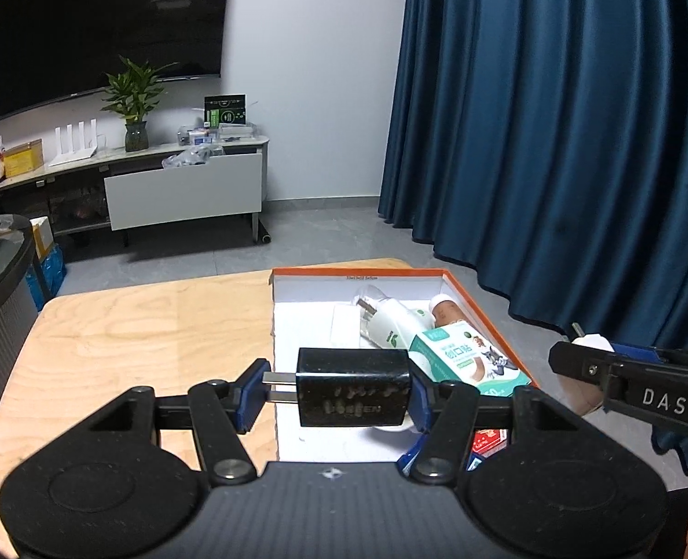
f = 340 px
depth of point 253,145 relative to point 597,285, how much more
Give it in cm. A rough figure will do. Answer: About 37 cm.
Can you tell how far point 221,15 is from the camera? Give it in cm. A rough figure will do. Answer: About 113 cm.
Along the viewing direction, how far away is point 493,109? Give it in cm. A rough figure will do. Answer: About 114 cm.
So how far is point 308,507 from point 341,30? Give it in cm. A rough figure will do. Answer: About 187 cm.
